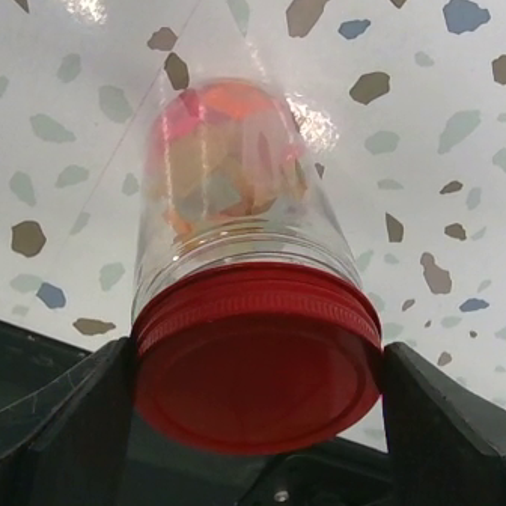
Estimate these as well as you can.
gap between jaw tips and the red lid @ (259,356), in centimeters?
1.5 centimeters
